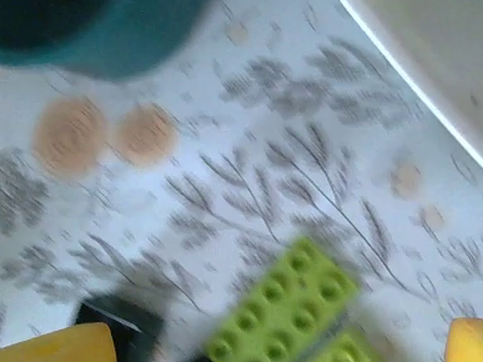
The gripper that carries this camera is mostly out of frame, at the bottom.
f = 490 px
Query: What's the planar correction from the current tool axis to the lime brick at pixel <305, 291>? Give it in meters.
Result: right 0.011 / down 0.056
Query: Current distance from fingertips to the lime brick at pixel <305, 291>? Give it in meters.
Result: 0.100
